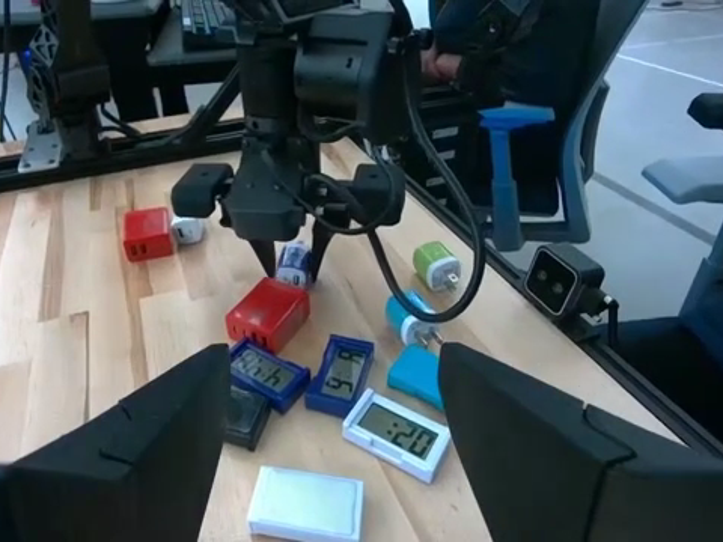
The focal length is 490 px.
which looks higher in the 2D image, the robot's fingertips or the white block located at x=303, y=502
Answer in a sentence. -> The robot's fingertips are higher in the 2D image.
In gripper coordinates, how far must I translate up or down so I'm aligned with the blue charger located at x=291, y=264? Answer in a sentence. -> The gripper's vertical error to the blue charger located at x=291, y=264, expressed in its own frame, is 8.5cm down.
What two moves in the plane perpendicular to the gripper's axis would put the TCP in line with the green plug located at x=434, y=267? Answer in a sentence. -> In the gripper frame, pointing the fingers straight at the green plug located at x=434, y=267 calls for a shift of 10.8cm right and 8.0cm down.
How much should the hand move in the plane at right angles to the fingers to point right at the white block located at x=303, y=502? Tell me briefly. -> 0.6cm left and 15.7cm down in the gripper frame.
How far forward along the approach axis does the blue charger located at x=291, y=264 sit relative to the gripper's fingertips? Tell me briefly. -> Around 32.2cm to go.
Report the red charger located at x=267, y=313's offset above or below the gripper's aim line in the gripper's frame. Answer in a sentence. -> The up/down offset of the red charger located at x=267, y=313 from the tool axis, in the end effector's frame, is 10.2cm down.
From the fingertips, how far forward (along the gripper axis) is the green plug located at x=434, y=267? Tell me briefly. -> Around 29.8cm to go.
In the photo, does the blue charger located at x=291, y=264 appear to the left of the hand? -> Yep
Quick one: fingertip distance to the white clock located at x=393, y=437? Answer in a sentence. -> The fingertips are 22.0cm from the white clock located at x=393, y=437.
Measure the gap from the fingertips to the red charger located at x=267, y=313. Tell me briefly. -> About 27.2cm.
